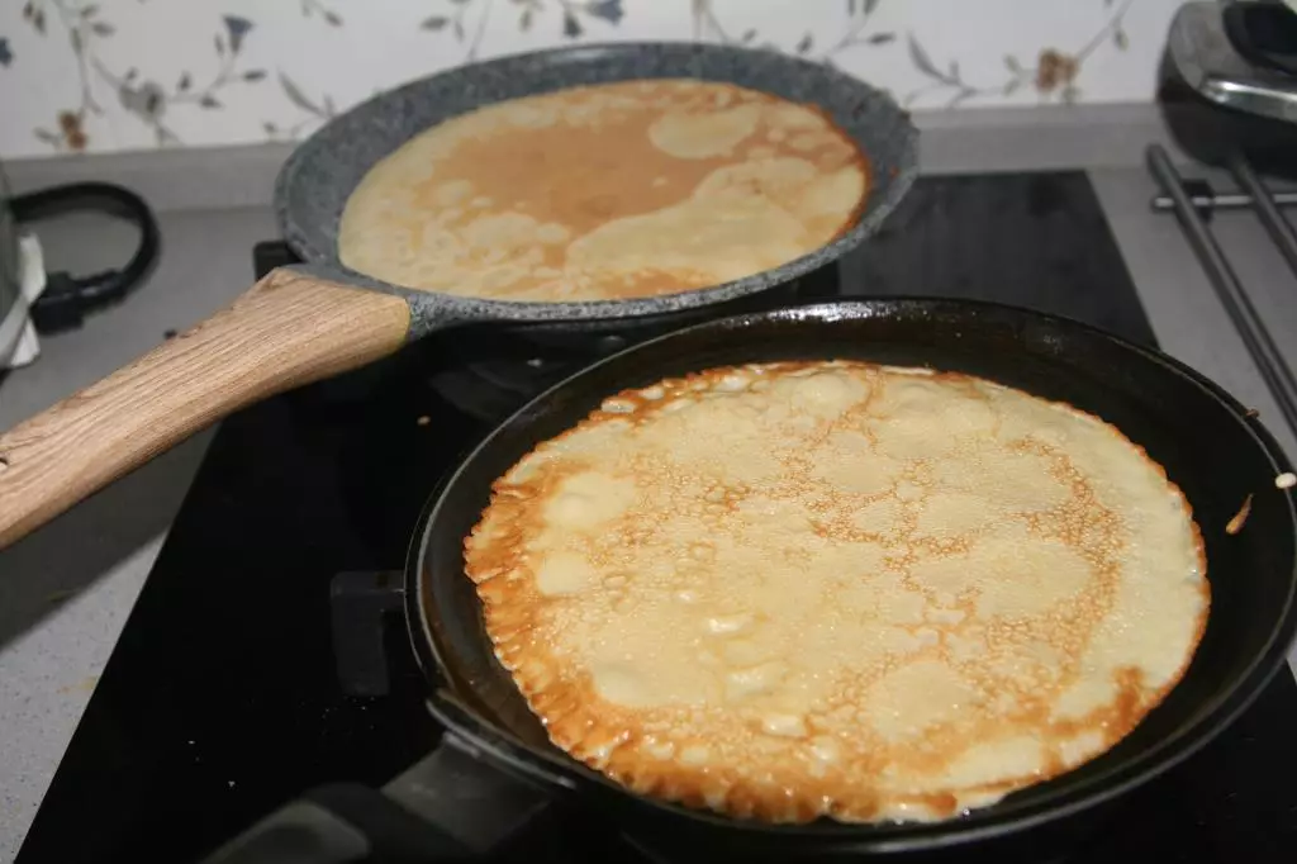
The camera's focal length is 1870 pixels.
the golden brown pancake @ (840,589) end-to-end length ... 0.224m
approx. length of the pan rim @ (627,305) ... 0.234m
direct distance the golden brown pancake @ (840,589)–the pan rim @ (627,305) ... 0.132m
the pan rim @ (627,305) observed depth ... 0.642m
